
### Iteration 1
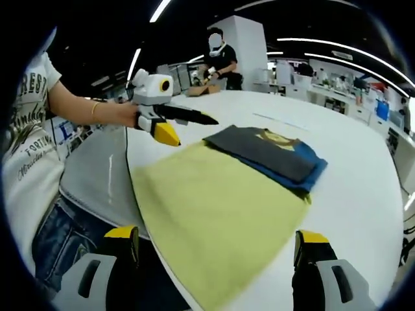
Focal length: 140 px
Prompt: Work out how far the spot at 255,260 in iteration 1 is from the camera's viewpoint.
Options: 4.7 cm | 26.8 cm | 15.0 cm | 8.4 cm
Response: 15.0 cm


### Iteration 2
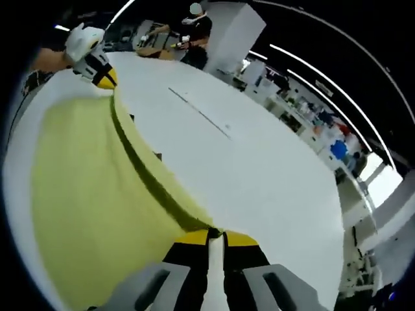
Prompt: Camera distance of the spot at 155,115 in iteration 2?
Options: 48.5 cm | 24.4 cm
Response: 24.4 cm

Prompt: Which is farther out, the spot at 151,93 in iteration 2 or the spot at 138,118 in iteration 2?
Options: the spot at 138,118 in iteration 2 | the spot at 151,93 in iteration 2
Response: the spot at 151,93 in iteration 2

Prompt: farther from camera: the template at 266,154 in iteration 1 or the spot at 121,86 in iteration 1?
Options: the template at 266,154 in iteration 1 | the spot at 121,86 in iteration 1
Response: the spot at 121,86 in iteration 1

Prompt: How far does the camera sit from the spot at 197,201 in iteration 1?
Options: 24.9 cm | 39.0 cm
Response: 24.9 cm

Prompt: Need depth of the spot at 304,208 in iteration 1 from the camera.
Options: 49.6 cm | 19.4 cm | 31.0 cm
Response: 19.4 cm

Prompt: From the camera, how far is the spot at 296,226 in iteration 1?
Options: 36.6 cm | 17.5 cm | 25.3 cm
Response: 17.5 cm

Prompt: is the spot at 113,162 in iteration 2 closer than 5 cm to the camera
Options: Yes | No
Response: No

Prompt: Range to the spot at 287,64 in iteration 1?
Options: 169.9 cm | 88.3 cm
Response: 169.9 cm

